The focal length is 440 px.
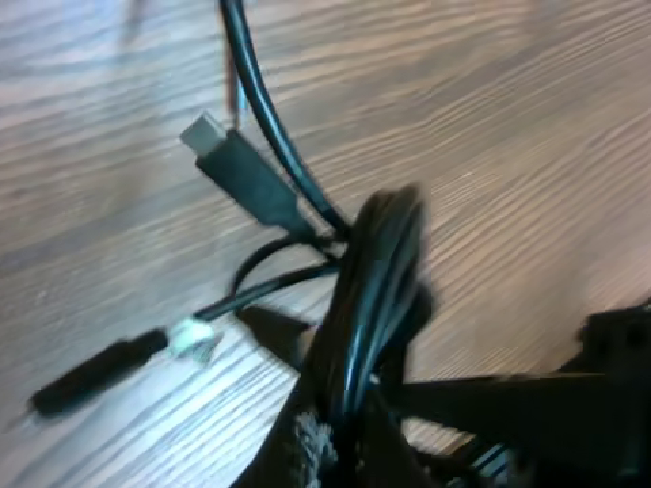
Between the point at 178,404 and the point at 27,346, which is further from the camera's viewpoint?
the point at 178,404

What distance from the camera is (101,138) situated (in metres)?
0.215

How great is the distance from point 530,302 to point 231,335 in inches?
10.22

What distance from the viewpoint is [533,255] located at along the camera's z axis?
363 mm

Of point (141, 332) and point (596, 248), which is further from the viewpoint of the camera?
point (596, 248)

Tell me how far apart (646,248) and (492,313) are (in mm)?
214

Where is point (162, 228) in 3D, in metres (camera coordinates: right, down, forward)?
(-0.085, -0.008, 0.235)

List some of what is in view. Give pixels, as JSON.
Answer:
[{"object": "cords", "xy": [372, 298]}, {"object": "silver-tipped plug", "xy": [233, 160]}]

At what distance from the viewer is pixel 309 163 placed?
0.860 feet

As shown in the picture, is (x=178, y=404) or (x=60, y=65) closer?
(x=60, y=65)

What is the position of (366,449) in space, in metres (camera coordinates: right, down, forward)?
(0.006, 0.032, 0.068)

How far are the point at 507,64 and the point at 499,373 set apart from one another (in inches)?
9.93

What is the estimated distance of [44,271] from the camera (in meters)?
0.217

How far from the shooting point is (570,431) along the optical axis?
0.315ft

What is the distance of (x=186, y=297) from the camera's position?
0.248 meters

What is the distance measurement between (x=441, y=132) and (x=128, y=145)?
0.636 ft

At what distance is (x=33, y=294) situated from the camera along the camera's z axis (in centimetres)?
21.7

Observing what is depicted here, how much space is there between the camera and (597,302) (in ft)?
1.374
